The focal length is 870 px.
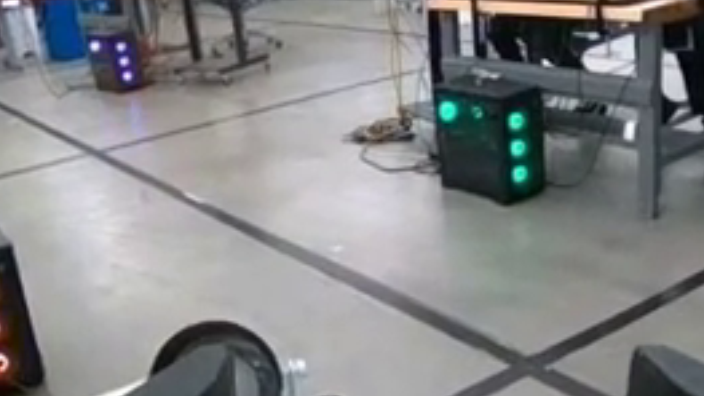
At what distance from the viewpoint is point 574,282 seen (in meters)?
3.018

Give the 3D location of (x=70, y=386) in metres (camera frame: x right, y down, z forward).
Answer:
(-0.866, 0.583, 2.667)

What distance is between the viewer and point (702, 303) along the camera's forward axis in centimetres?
277.7

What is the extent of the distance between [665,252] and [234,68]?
164.68 inches

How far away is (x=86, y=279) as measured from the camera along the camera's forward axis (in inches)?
136.26

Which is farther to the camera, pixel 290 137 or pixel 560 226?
pixel 290 137

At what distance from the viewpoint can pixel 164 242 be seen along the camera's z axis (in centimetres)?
376.1

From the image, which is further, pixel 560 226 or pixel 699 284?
pixel 560 226

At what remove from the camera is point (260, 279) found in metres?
3.296

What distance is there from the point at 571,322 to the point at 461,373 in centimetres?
44.8

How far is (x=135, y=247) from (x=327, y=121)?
1938 mm

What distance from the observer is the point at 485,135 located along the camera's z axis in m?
3.790

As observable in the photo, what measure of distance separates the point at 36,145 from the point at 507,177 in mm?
3075

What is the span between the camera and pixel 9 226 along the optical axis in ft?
13.570

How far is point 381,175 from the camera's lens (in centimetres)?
434.5

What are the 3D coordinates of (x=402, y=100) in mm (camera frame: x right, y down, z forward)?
(310, -589, 5317)

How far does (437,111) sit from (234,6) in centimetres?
281.0

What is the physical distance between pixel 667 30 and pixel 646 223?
825 mm

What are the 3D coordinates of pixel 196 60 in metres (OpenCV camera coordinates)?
(-1.156, -1.023, 6.552)

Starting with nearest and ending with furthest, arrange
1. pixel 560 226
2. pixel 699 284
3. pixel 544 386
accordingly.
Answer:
pixel 544 386 < pixel 699 284 < pixel 560 226

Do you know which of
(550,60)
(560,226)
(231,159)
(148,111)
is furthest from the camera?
(148,111)

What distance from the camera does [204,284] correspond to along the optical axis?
3293 millimetres
